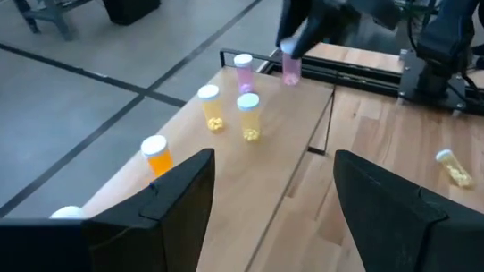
Query: Tap the pink bottle at x=290, y=64 on its right side, camera view. Does the pink bottle at x=290, y=64 end up farther or closer, relative to the white cap at x=209, y=92?
Result: closer
Query: If I tell a helper to swap the yellow bottle at x=155, y=151 with the pink bottle at x=290, y=64, in which direction would they carry the pink bottle at x=290, y=64 across the image, right or left?
Result: left
